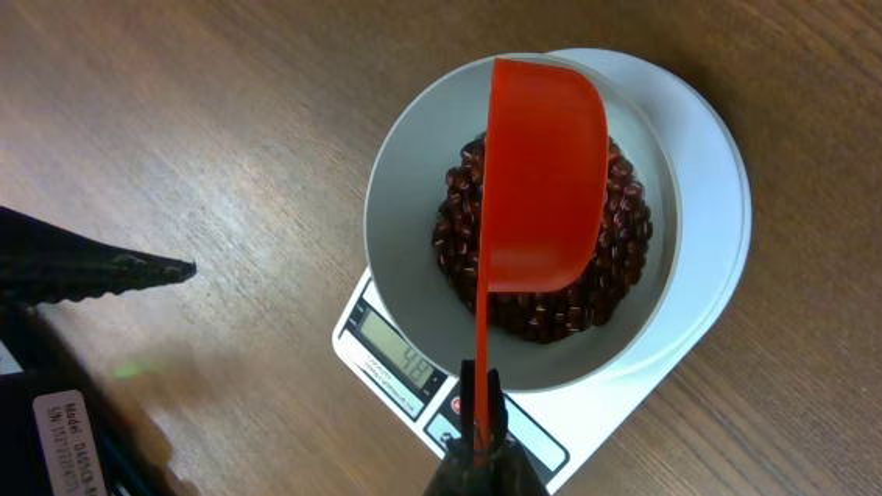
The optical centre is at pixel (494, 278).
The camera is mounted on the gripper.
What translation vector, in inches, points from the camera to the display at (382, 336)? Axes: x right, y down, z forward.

(-2.5, 1.3, 11.3)

